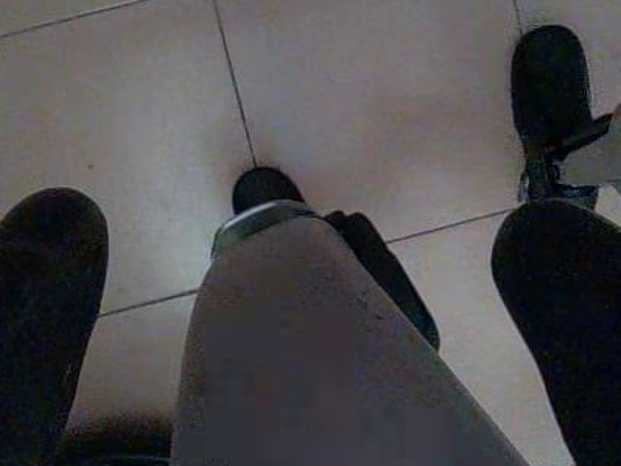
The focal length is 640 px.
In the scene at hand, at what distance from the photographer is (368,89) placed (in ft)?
2.01

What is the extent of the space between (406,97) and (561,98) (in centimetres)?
14.2

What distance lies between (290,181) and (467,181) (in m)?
0.18

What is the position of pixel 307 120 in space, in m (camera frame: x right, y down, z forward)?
(-0.004, -0.111, 0.613)

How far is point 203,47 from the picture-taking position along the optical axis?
0.59m

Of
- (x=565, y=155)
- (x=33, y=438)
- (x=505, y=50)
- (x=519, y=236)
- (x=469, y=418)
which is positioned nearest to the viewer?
(x=33, y=438)

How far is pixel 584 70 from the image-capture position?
61.3cm

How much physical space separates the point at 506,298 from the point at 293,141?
520 mm

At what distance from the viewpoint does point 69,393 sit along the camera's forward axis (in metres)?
0.09

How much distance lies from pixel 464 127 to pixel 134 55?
0.33 meters

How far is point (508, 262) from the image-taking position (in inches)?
4.11

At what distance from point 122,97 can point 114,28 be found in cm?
6.5

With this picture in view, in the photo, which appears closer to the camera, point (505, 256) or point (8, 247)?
point (8, 247)

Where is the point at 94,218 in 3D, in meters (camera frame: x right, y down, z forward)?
(-0.035, -0.002, 0.098)

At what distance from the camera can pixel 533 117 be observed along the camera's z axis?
23.88 inches

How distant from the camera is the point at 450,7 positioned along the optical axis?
60.5 cm

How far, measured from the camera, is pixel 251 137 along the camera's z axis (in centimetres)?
61.0

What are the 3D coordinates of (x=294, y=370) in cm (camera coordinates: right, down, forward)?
(-0.4, 2.9, 13.8)

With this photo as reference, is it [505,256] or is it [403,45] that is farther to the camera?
[403,45]

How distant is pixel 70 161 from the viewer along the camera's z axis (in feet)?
1.96

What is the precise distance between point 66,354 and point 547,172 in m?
0.56

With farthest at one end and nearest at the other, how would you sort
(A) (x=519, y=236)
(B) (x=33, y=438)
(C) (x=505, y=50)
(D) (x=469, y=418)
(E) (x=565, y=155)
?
(C) (x=505, y=50) > (E) (x=565, y=155) > (D) (x=469, y=418) > (A) (x=519, y=236) > (B) (x=33, y=438)

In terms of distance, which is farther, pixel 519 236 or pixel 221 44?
pixel 221 44
